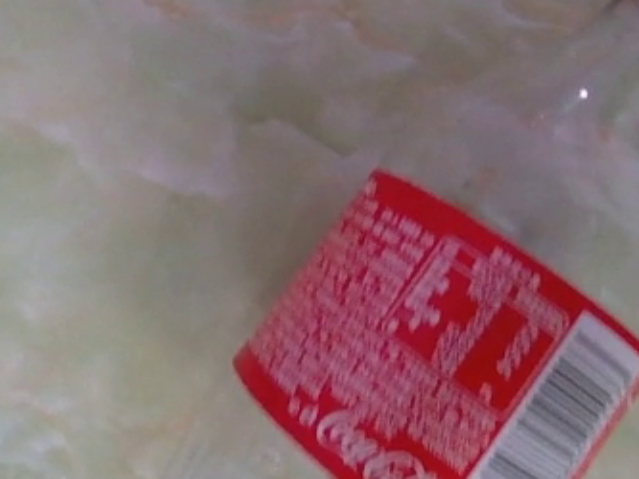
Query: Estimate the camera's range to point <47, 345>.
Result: roughly 17.5 cm
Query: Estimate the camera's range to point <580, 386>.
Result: roughly 11.9 cm
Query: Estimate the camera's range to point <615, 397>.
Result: roughly 12.4 cm
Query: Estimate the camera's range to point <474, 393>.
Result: roughly 11.6 cm
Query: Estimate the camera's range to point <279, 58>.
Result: roughly 17.6 cm
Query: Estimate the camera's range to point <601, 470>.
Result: roughly 17.7 cm
